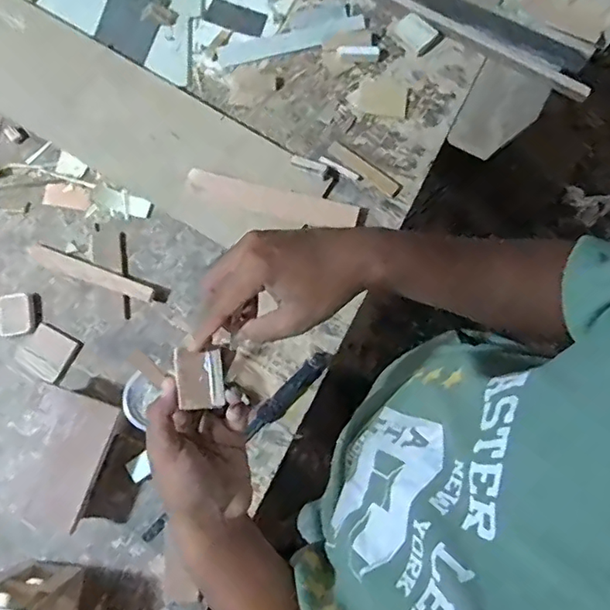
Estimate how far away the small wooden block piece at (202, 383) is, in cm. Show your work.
Edges: (199, 352), (199, 410)
Actual size ≈ 4.5 cm
Apparent size = 410 − 352 = 58 px
Focal length ≈ 550 px
Depth = focal length × actual size ÷ apparent size = 550 × 4.5 ÷ 58 = 42.7 cm
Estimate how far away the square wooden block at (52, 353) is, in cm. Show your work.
Edges: (24, 337), (71, 364)
Actual size ≈ 6.8 cm
Apparent size = √((71 − 24)² + (364 − 337)²) = 54 px
Depth = focal length × actual size ÷ apparent size = 550 × 6.8 ÷ 54 = 69.3 cm
